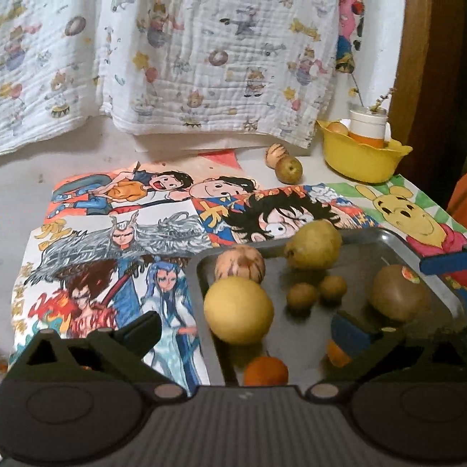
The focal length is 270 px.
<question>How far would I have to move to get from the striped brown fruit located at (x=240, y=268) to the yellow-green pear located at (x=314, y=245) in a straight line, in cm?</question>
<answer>distance from the striped brown fruit located at (x=240, y=268) to the yellow-green pear located at (x=314, y=245) is roughly 8.5 centimeters</answer>
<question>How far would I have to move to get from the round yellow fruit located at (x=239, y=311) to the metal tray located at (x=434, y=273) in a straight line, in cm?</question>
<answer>distance from the round yellow fruit located at (x=239, y=311) to the metal tray located at (x=434, y=273) is roughly 17.5 centimeters</answer>
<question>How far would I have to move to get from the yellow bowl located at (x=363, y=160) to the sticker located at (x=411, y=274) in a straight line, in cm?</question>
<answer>distance from the yellow bowl located at (x=363, y=160) to the sticker located at (x=411, y=274) is roughly 32.5 centimeters</answer>
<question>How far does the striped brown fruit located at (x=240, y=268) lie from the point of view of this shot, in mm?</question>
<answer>The estimated depth of the striped brown fruit located at (x=240, y=268) from the camera is 248 millimeters.</answer>
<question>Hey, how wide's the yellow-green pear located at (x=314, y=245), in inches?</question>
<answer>The real width of the yellow-green pear located at (x=314, y=245) is roughly 2.6 inches.</answer>
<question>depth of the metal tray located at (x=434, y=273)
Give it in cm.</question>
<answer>The metal tray located at (x=434, y=273) lies at roughly 19.2 centimeters from the camera.</answer>
